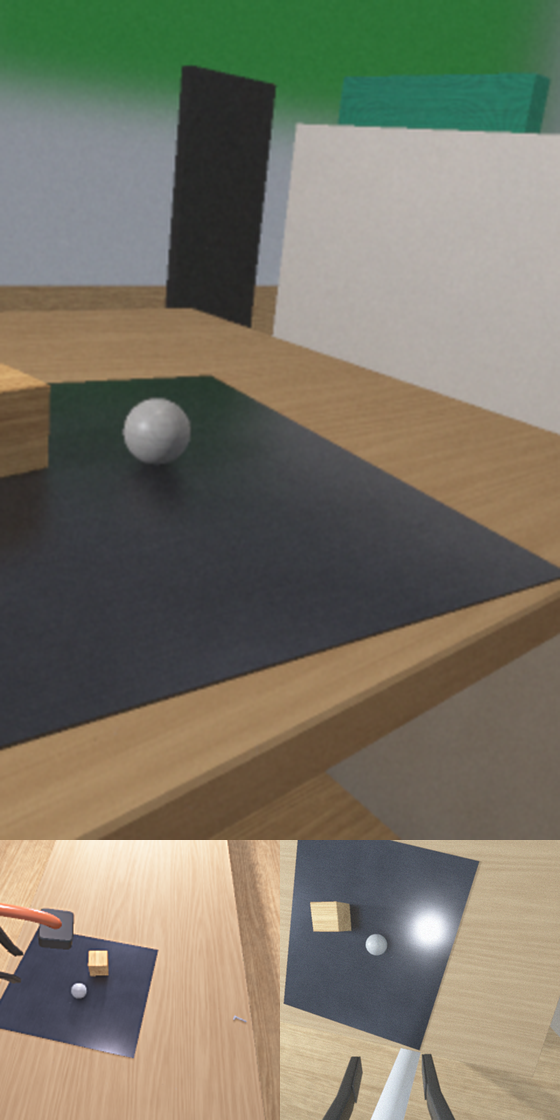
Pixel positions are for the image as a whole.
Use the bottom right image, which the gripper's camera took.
The cube near x=330, y=916 is at a depth of 38.1 cm.
To bring the tool in line with the cube near x=330, y=916, nudge it left.
Moving straight along its axis, the tool tip reaches the level of the ball near x=376, y=944 after 27.4 cm.
To line the gripper up with the ball near x=376, y=944, it should move 3.9 cm left and 0.6 cm up.
